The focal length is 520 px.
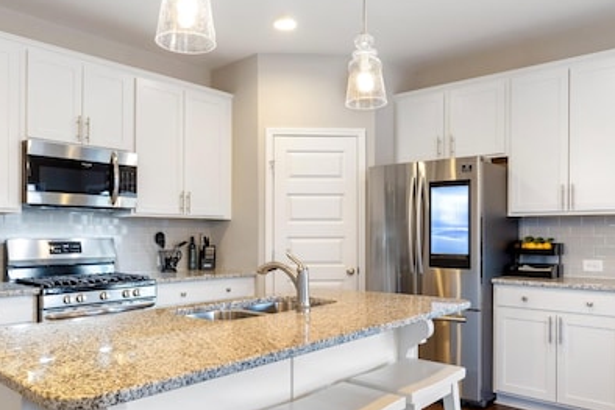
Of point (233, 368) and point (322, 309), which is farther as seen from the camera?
point (322, 309)

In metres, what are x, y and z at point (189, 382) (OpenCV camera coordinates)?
(-0.28, 0.42, 1.20)

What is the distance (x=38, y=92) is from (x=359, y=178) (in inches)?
95.4

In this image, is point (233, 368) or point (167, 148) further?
point (167, 148)

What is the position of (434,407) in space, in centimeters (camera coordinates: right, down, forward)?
(90, 144, 361)

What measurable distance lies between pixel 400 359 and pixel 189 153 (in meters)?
2.50

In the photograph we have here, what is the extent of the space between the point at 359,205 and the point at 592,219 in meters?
1.71

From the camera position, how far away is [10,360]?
1.28 metres

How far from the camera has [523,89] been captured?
3.89 metres

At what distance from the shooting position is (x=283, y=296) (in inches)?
95.8

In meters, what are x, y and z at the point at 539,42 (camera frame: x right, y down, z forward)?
(1.80, -1.25, 4.17)

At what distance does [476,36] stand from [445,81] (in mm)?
606

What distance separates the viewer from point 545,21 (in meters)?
3.78

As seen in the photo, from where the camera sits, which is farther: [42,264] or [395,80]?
[395,80]

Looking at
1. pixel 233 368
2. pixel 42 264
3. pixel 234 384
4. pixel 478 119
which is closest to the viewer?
pixel 233 368

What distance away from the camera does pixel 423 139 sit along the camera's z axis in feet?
14.2

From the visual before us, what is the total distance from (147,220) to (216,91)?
4.00ft

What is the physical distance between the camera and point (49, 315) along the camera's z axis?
2887 mm

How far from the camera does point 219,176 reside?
14.4ft

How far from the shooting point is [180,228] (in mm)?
4424

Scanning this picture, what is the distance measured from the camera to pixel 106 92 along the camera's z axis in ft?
11.9

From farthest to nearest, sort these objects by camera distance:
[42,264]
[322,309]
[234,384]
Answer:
[42,264]
[322,309]
[234,384]

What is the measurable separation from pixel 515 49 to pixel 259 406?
12.1 ft
